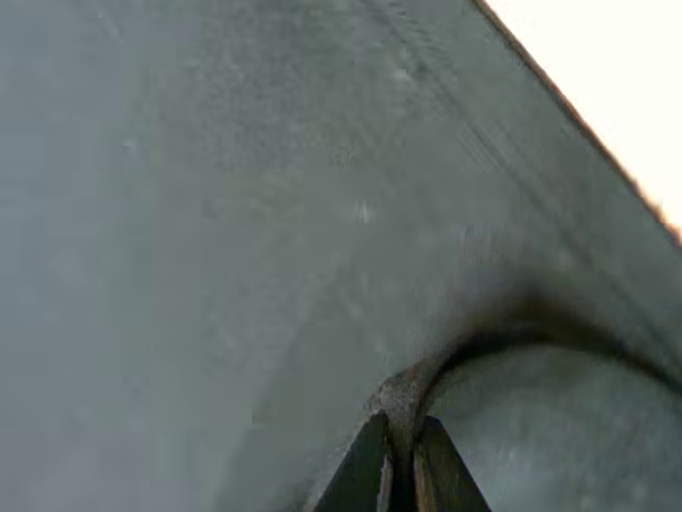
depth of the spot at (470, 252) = 13.0 cm
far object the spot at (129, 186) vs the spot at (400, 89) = the spot at (129, 186)
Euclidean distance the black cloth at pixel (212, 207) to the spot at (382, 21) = 8.7 cm
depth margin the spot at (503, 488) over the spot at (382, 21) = 2.3 cm
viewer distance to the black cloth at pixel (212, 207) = 18.1 cm
